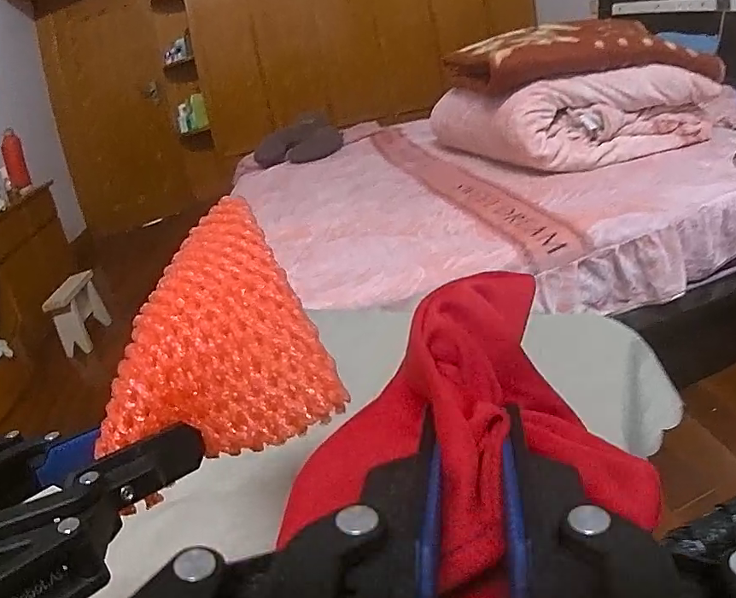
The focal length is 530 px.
Tell me if the pink bed at [554, 211] is nearer to the camera than 1.5 m. Write "NOT_FOUND" for anything that's not in the picture.

Yes.

Am I right that the spot at [150, 543] is closer to the camera than the spot at [133, 427], or not?

No.

How far does the camera sit from the spot at [305, 71]?

3.08 m from the camera.

